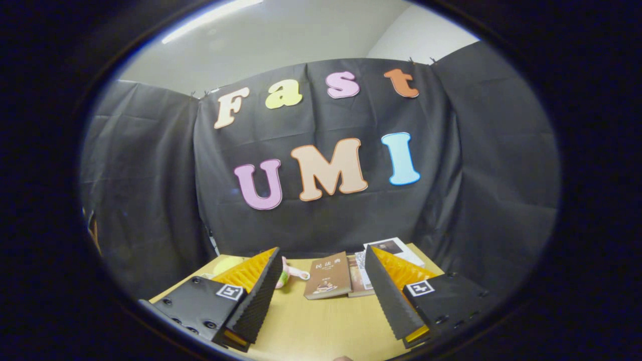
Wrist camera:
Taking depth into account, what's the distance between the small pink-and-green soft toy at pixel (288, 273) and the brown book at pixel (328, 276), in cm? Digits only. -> 16.5
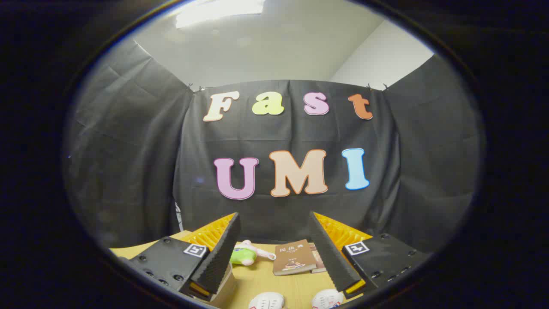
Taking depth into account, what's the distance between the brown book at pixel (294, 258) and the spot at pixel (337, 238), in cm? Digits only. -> 57.3
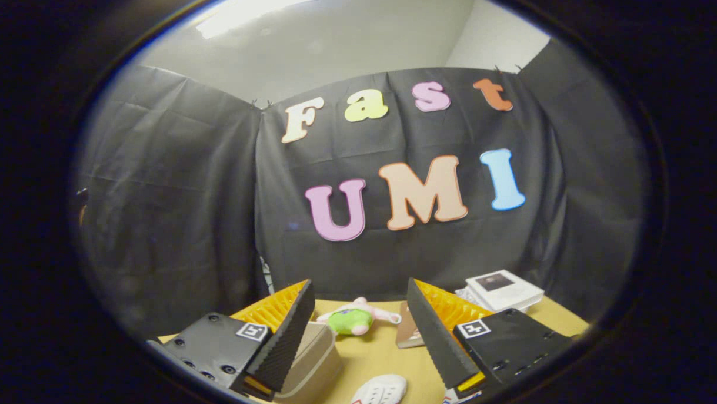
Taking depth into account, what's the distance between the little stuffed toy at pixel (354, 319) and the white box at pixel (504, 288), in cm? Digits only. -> 47.4
